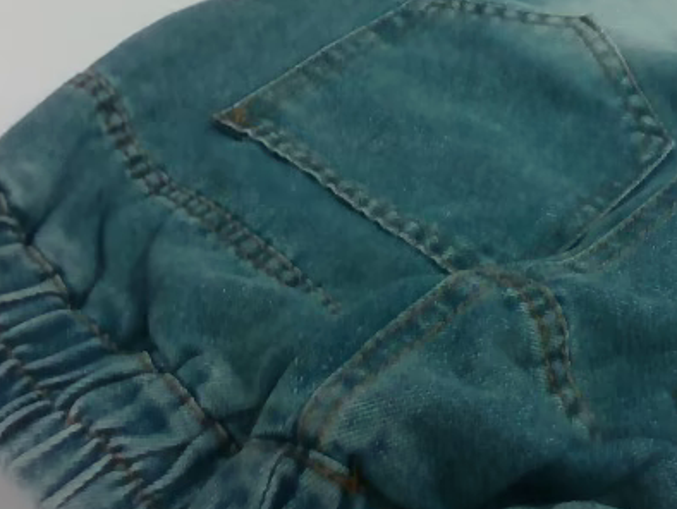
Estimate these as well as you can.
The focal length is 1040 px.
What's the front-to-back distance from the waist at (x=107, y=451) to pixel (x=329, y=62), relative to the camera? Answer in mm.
about 121 mm
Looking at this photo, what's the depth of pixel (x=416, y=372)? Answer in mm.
about 245 mm
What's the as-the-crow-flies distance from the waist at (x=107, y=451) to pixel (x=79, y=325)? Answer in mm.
about 39 mm
